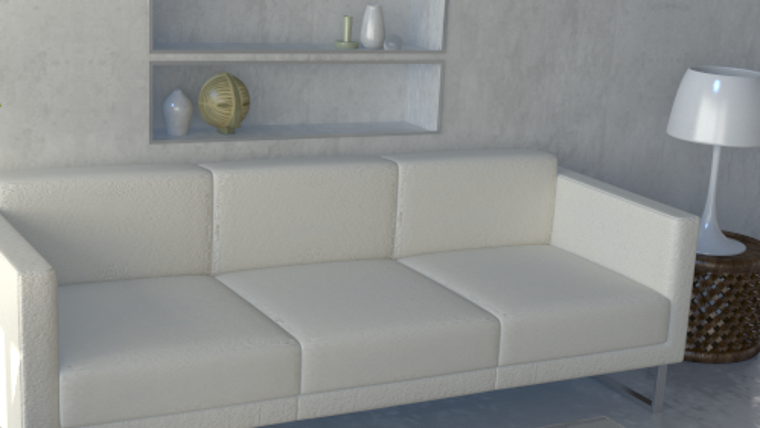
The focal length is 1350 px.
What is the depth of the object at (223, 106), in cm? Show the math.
Endpoints: (240, 80), (208, 124)
Actual size ~ 16.0 cm
Apparent size = sqrt((240 - 208)**2 + (124 - 80)**2) = 54 px
Distance from the camera = focal length * actual size / apparent size = 1350 * 16.0 / 54 = 400.0 cm
